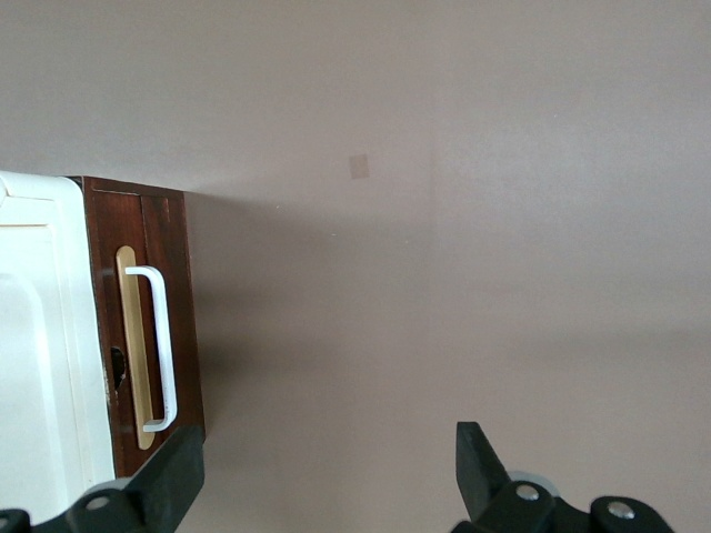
Input: I need to line up with the handle located at <163, 344>. How far sideways? Answer in a sentence.
Output: The arm's lateral step to align the jaws with the handle located at <163, 344> is 19.1 cm left.
Input: Along the gripper's pointing direction, would the handle located at <163, 344> lie beyond a 67 cm advance? Return a boolean.
Output: False
Input: For alignment with the drawer located at <166, 239>, is a rightward move of the end effector required? Return a boolean.
Output: False
